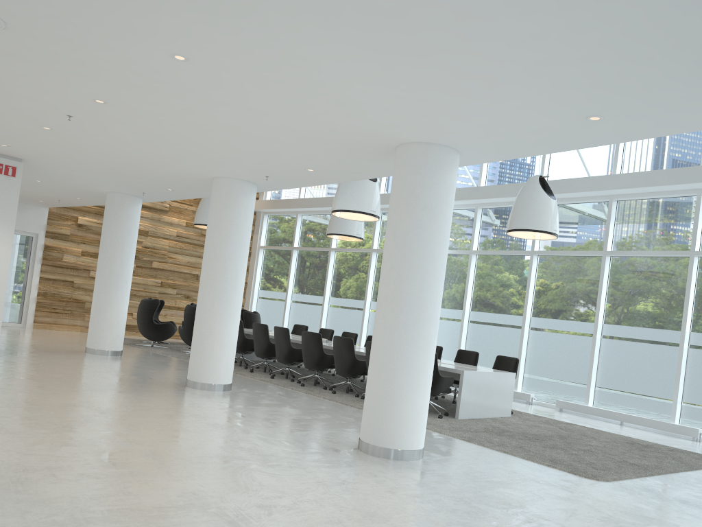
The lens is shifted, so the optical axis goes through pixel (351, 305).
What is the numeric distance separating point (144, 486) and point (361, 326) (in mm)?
12343

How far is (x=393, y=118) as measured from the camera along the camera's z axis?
5360 mm

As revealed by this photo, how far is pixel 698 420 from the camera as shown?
33.9 ft

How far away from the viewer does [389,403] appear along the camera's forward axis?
590cm

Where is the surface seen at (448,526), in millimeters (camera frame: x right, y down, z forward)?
(659, 1488, 4099)

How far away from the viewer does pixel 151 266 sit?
57.0 ft

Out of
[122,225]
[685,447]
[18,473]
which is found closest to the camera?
[18,473]

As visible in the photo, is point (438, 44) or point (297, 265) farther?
point (297, 265)

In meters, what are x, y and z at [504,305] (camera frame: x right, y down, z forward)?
(3.42, 0.00, 13.50)

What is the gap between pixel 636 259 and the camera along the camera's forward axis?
11.4 metres

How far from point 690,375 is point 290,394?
6900 millimetres

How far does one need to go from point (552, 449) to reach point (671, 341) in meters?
4.80

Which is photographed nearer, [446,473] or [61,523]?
[61,523]

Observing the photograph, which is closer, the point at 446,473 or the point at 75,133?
the point at 446,473

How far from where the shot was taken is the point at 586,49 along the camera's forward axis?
145 inches

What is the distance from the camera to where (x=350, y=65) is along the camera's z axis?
14.3 ft

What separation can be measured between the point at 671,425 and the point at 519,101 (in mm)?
7889

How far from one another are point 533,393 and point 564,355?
1.05 meters

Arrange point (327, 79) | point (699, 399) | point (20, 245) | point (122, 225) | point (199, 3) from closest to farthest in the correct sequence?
point (199, 3) < point (327, 79) < point (699, 399) < point (122, 225) < point (20, 245)

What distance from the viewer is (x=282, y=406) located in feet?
26.9

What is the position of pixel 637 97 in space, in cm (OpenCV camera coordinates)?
(201, -146, 428)

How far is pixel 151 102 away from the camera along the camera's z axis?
19.0ft

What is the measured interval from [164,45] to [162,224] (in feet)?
45.1
